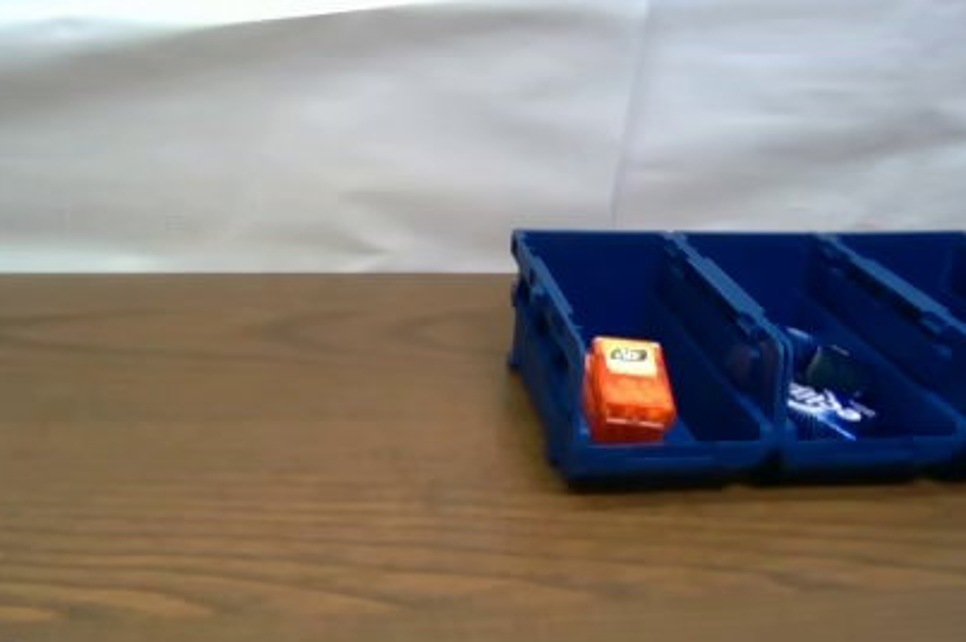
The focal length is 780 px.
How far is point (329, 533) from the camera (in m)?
0.358
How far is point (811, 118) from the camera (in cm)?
55.8
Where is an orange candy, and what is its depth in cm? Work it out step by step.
Pixel: (629, 391)
Edge pixels: (586, 390), (669, 390)
Apparent span = 669 - 586 = 83 px
True span ≈ 4.1 cm
Depth = focal length × true span / apparent span = 780 × 4.1 / 83 = 38.5 cm
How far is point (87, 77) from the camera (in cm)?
51.7
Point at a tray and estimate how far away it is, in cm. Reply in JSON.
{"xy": [739, 425], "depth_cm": 38.2}
